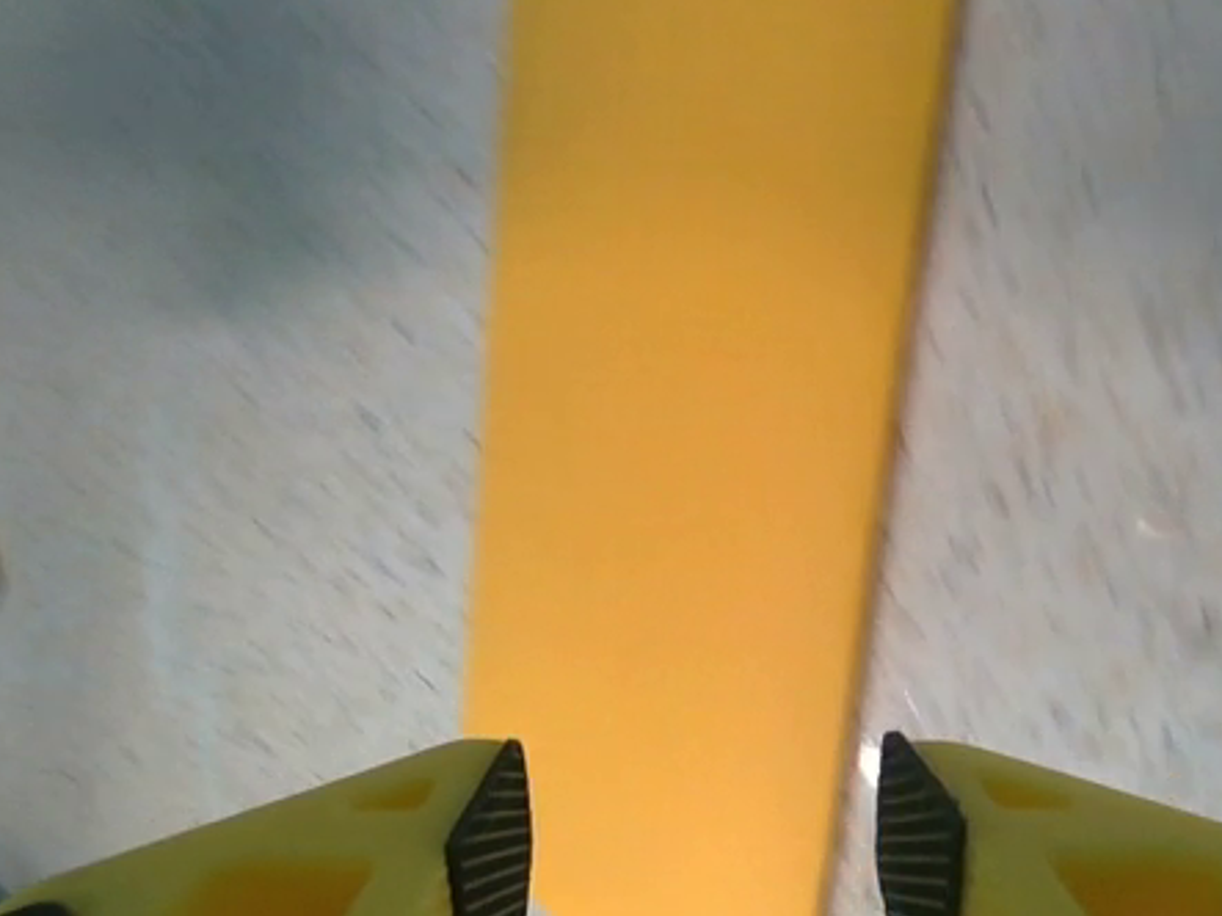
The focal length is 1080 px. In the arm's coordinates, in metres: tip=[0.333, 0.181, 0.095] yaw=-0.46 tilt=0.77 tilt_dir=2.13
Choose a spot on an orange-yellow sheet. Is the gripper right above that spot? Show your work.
Orange-yellow sheet: at (729, 70)
Where the gripper would land: (1055, 598)
Error right in the image ≈ -0.053 m
Error up in the image ≈ 0.081 m
Image right, in the arm's axes = (cos(yaw), sin(yaw)) = (cos(-0.46), sin(-0.46)) = (0.896, -0.444)
Image up, in the arm's axes = (-sin(yaw), cos(yaw)) = (0.444, 0.896)
Move = error right * image right + error up * image up = -0.053 * (0.896, -0.444) + 0.081 * (0.444, 0.896) = (-0.012, 0.096) m
Goal = tip + move = (0.333, 0.181) + (-0.012, 0.096) = (0.321, 0.277) m
Length of the move = sqrt((-0.012)^2 + 0.096^2) = 0.097 m
Lined up (within 0.02 m)? 0.097 >= 0.02, so no
